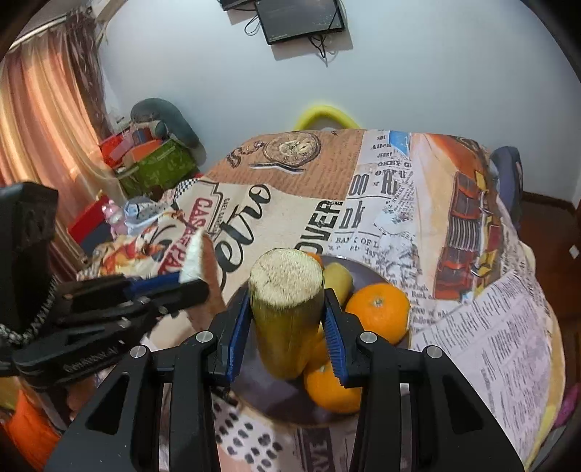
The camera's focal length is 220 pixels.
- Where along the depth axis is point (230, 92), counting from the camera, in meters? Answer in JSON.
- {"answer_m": 1.105}
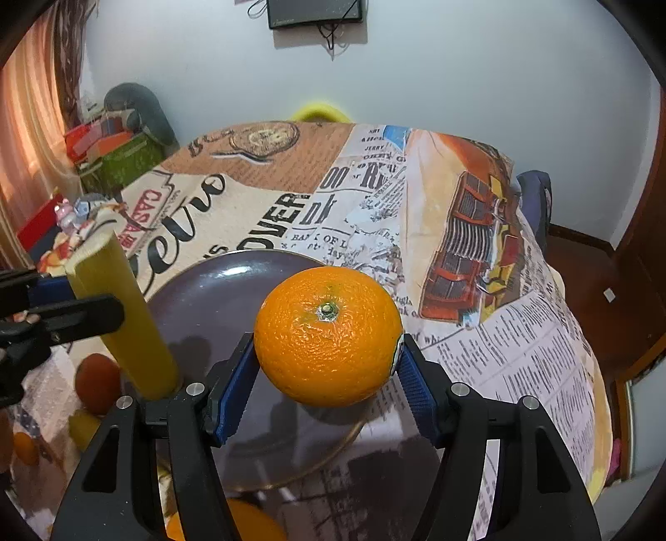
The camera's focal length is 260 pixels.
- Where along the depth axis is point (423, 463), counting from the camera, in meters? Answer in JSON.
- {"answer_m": 0.116}
